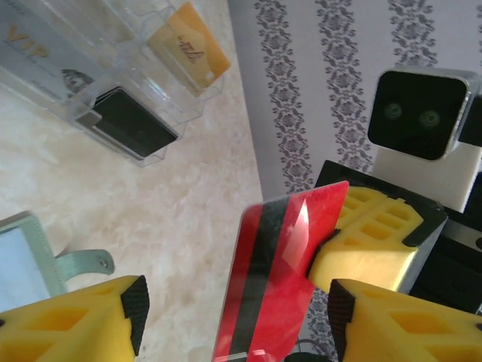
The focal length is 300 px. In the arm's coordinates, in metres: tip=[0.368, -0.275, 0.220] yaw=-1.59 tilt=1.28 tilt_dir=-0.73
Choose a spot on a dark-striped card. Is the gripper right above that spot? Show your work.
Dark-striped card: at (260, 271)
Going straight down, the gripper lands at: (238, 291)
Error right in the picture ≈ -0.003 m
Error up in the picture ≈ 0.006 m
Picture right, in the arm's axes = (cos(yaw), sin(yaw)) = (cos(-1.59), sin(-1.59)) = (-0.019, -1.000)
Picture up, in the arm's axes = (-sin(yaw), cos(yaw)) = (1.000, -0.019)
Move = error right × picture right + error up × picture up = -0.003 × (-0.019, -1.000) + 0.006 × (1.000, -0.019) = (0.006, 0.003) m
Target = tip + move = (0.368, -0.275) + (0.006, 0.003) = (0.374, -0.272) m
Distance to move = √(0.006² + 0.003²) = 0.007 m
Lined up (within 0.02 m)? 0.007 < 0.02, so yes
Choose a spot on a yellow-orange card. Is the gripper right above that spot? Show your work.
Yellow-orange card: at (197, 44)
Going straight down, the gripper lands at: (238, 291)
Error right in the picture ≈ 0.097 m (as if seen from straight overhead; perspective puts the point's pixel left of the landing spot)
Error up in the picture ≈ 0.231 m
Picture right, in the arm's axes = (cos(yaw), sin(yaw)) = (cos(-1.59), sin(-1.59)) = (-0.019, -1.000)
Picture up, in the arm's axes = (-sin(yaw), cos(yaw)) = (1.000, -0.019)
Move = error right × picture right + error up × picture up = 0.097 × (-0.019, -1.000) + 0.231 × (1.000, -0.019) = (0.229, -0.101) m
Target = tip + move = (0.368, -0.275) + (0.229, -0.101) = (0.597, -0.376) m
Distance to move = √(0.229² + (-0.101)²) = 0.250 m
Lined up (within 0.02 m)? 0.250 ≥ 0.02, so no
